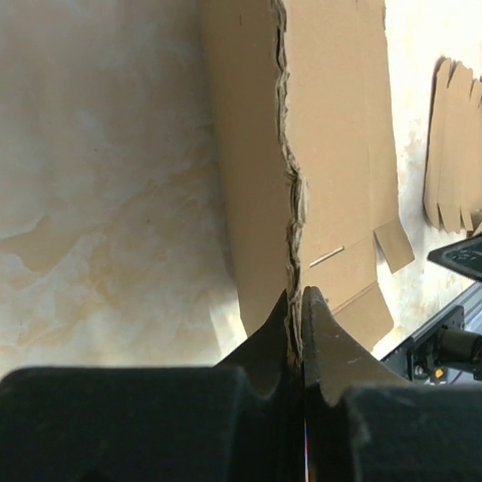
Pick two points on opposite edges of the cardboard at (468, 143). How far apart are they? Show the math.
Real span ≈ 25.3 cm
Edge pixels: (461, 230), (475, 78)
Span in the image = √((475 − 461)² + (230 − 78)²) = 153 px
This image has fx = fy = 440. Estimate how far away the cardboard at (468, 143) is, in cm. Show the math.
Distance = focal length × real span / span in the image = 440 × 25.3 / 153 = 72.8 cm
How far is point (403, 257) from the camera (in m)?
0.578
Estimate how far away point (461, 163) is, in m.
0.714
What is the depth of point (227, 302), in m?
0.360
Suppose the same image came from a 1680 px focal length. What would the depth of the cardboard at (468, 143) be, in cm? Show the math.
Distance = focal length × real span / span in the image = 1680 × 25.3 / 153 = 277.8 cm
